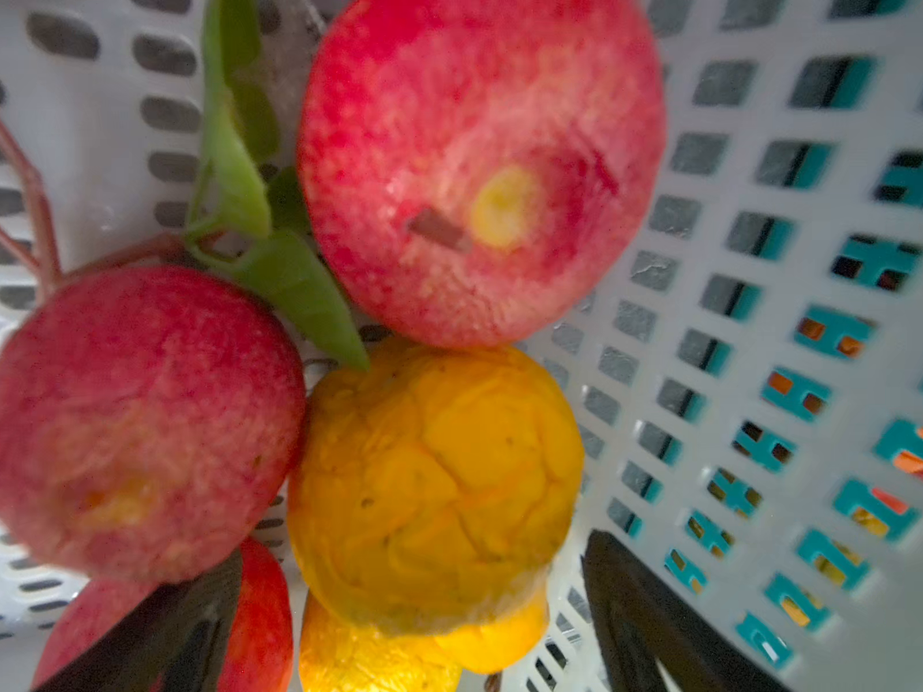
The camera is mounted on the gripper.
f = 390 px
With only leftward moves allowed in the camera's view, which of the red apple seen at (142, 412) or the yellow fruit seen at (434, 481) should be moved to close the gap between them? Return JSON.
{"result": "the yellow fruit"}
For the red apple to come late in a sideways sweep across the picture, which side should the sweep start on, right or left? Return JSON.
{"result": "right"}
